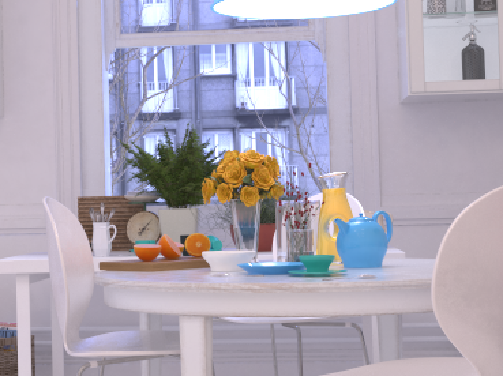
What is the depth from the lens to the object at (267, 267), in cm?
313.4
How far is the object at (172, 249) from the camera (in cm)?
355.0
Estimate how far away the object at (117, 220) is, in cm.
519.9
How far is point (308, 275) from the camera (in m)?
2.989
